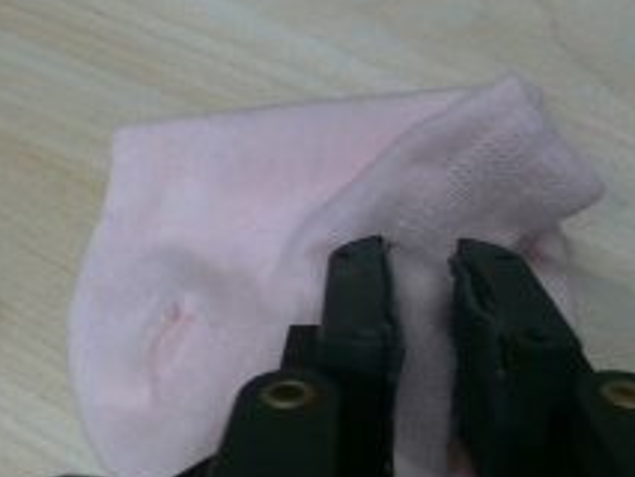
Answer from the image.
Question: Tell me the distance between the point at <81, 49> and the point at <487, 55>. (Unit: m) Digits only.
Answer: 0.089

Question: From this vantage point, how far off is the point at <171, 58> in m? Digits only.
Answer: 0.142

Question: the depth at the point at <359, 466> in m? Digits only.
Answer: 0.074

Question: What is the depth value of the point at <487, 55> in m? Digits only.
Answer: 0.125

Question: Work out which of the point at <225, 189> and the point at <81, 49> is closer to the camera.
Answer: point at <225, 189>

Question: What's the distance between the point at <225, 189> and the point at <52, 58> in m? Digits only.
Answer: 0.069

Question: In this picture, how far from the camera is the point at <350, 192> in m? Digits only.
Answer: 0.099

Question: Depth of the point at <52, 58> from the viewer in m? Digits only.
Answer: 0.150

